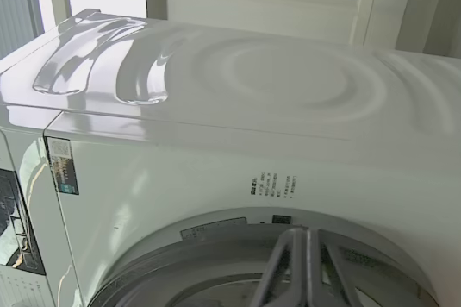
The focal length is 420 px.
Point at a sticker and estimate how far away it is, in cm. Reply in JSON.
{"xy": [61, 161], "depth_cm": 45.1}
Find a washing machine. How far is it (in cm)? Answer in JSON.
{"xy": [157, 140], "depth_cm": 45.0}
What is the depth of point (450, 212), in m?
0.494
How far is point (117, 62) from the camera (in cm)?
60.7
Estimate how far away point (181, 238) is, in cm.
47.4
